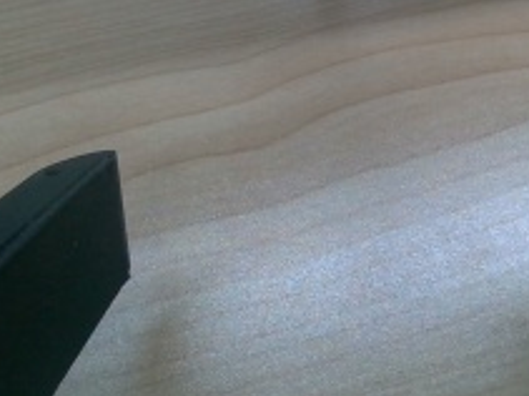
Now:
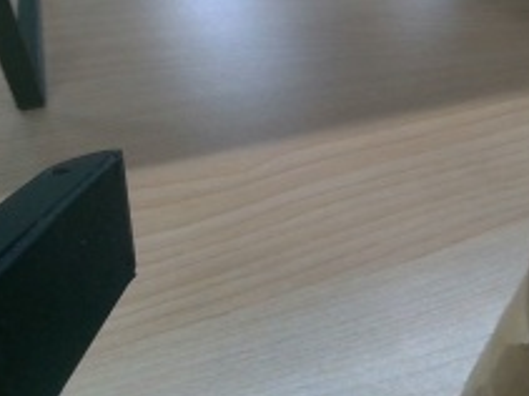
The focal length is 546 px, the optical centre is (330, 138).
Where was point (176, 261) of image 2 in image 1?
out of view
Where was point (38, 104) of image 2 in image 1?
out of view
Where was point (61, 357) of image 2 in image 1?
on the gripper
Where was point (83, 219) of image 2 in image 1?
on the gripper
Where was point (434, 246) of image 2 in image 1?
out of view
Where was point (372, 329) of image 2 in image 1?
out of view
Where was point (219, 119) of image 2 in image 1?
out of view
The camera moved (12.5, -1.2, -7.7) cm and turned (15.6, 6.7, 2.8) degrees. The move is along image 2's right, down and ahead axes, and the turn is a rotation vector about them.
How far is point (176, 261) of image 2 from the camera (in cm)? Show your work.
In image 1: out of view, so can't triangulate
Estimated depth ≈ 21.2 cm
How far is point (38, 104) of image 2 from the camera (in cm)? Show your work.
In image 1: out of view, so can't triangulate
Estimated depth ≈ 27.0 cm
